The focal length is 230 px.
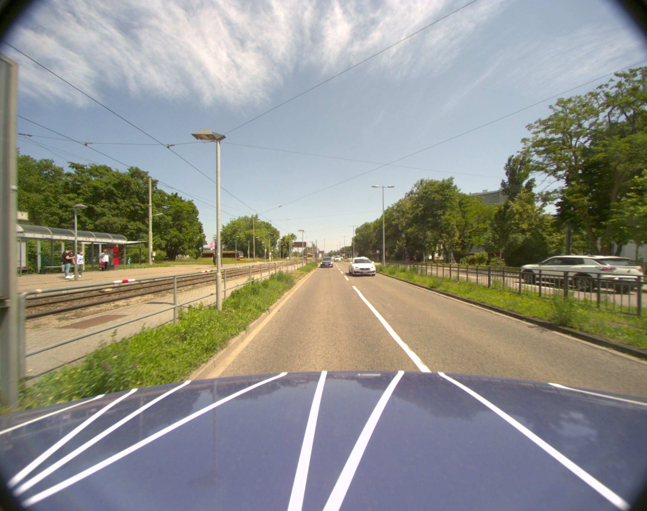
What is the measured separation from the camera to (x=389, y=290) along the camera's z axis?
10.8 metres

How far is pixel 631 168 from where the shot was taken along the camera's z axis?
648 inches

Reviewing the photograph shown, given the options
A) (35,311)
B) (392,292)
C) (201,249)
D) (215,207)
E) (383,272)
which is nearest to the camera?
(35,311)

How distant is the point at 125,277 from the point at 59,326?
12.2 m

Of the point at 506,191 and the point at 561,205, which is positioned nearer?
the point at 561,205

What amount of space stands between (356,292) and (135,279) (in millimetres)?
12975

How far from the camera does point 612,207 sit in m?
16.9

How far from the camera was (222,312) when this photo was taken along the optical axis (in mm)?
5333

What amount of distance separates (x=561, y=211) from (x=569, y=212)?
6.06m

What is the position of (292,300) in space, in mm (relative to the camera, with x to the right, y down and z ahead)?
(-1227, 1613, 8568)

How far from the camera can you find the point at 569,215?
2206cm

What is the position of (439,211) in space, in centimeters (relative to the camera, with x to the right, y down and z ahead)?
(1996, -815, 3966)

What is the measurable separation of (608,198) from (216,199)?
102 ft

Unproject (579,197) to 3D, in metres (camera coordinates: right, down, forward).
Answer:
(21.15, -5.02, 18.85)

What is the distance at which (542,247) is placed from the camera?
23.9 meters

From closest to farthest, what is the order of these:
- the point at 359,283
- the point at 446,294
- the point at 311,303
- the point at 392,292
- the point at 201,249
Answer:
the point at 311,303 → the point at 446,294 → the point at 392,292 → the point at 359,283 → the point at 201,249

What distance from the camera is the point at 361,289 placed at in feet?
38.0

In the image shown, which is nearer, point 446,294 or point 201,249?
point 446,294

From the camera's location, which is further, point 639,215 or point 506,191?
point 506,191

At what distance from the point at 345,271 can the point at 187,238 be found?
37.2 metres

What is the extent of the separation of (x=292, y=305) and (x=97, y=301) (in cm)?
554

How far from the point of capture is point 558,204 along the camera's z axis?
902 inches

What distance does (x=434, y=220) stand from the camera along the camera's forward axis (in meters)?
40.3
